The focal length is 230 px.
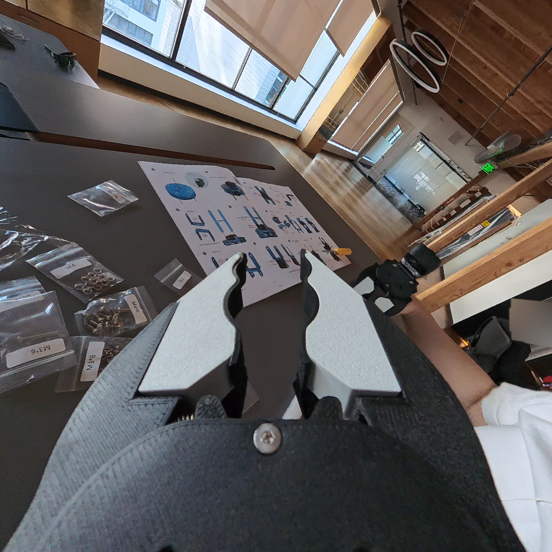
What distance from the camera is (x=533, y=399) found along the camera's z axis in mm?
315

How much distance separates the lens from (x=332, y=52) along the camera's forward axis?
480.0 centimetres

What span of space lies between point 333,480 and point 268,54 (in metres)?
5.24

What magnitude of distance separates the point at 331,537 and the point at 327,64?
677.1 centimetres

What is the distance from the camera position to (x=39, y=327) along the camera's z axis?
17.5 centimetres

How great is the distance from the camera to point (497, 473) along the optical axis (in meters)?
0.24

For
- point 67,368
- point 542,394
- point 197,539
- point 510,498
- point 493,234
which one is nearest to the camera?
point 197,539

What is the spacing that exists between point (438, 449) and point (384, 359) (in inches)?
0.92

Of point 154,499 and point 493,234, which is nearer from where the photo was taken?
point 154,499

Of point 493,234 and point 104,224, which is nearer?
point 104,224

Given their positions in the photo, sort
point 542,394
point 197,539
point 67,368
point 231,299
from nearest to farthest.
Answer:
point 197,539, point 231,299, point 67,368, point 542,394

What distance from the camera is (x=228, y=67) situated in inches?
145.50

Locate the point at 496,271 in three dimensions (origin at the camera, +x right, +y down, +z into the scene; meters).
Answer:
(1.932, -0.040, 2.059)

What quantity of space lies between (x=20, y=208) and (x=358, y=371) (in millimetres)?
323

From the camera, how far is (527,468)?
235 millimetres

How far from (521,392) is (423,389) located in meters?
0.44

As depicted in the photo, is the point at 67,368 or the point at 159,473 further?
the point at 67,368

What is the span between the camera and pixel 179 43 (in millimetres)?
3008

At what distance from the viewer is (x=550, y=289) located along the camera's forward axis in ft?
11.84

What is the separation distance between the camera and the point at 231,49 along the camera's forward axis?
3.52m

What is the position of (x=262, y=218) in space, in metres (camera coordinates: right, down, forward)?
(-0.026, -0.112, 0.458)

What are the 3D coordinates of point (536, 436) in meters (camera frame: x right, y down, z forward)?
(0.283, 0.174, 0.256)

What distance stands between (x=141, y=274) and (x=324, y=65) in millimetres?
6568
